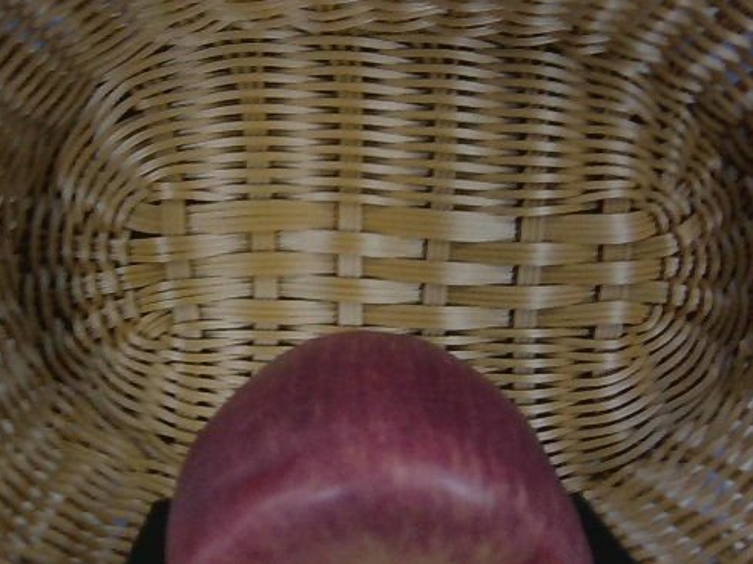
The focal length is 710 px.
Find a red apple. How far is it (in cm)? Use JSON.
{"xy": [367, 489], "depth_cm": 11.2}
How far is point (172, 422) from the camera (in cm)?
24.8
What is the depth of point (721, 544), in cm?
22.6
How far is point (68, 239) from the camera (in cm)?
24.0
